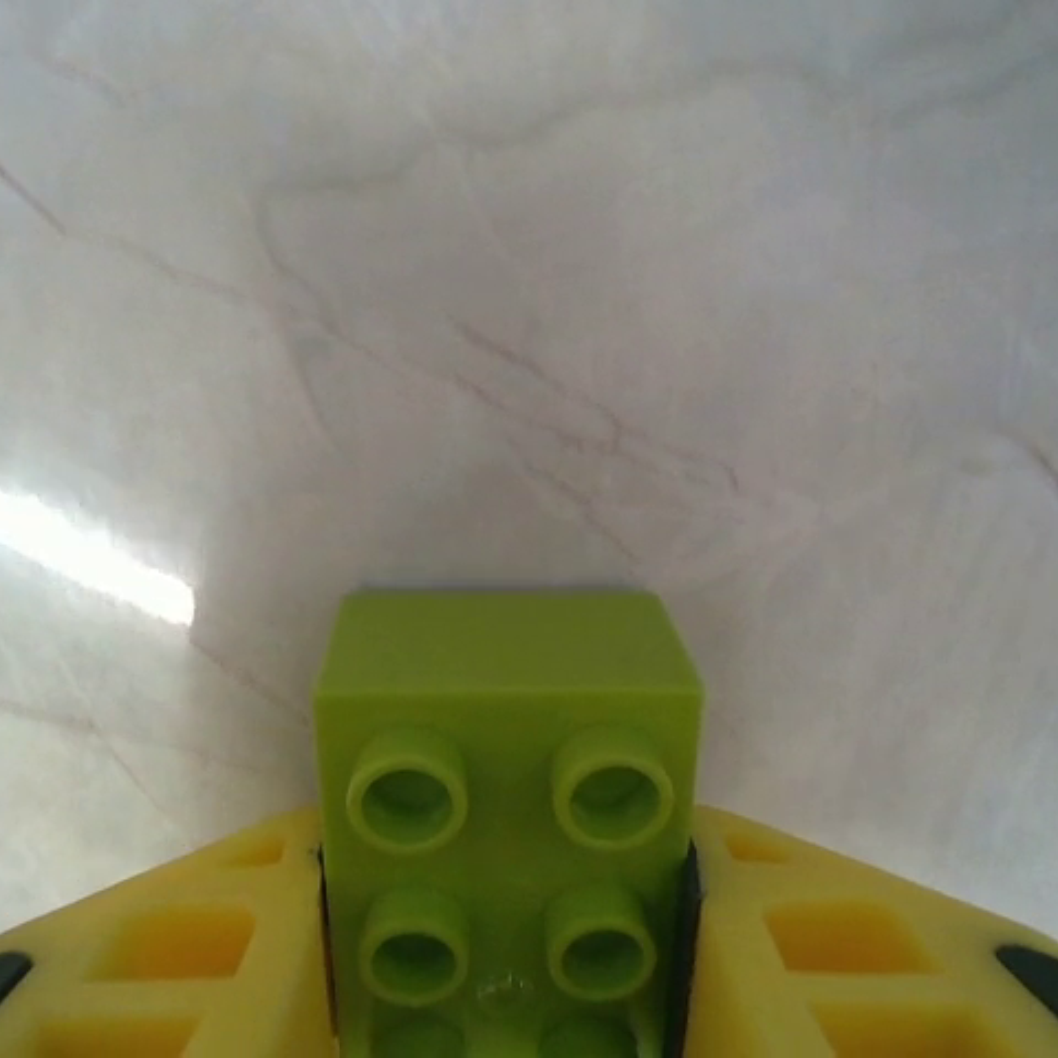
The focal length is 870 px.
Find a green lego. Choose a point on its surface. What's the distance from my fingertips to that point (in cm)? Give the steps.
Where the fingertips would meet: pixel (506, 858), depth ~ 9.3 cm
Green lego: pixel (510, 732), depth ~ 7.0 cm
Forward = object depth - fingertip depth = 7.0 - 9.3 = -2.3 cm
Right of the fingertips ~ 0.0 cm
Down from the fingertips ~ -1.9 cm
Distance = sqrt(forward**2 + right**2 + down**2) = sqrt((-2.3)**2 + 0.0**2 + (-1.9)**2) = 3.0 cm
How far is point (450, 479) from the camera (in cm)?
8.4
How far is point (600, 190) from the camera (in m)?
0.076
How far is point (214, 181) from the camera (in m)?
0.074
